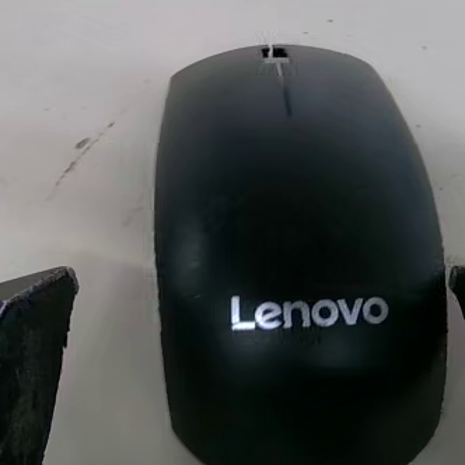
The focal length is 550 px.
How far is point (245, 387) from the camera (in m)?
0.091
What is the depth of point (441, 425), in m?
0.103
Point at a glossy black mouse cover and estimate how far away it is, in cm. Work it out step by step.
Pixel: (299, 248)
Edges: (158, 280), (442, 260)
Apparent size = √((442 − 158)² + (280 − 260)²) = 285 px
Real size ≈ 5.3 cm
Depth = focal length × real size ÷ apparent size = 550 × 5.3 ÷ 285 = 10.2 cm
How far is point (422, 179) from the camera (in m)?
0.116
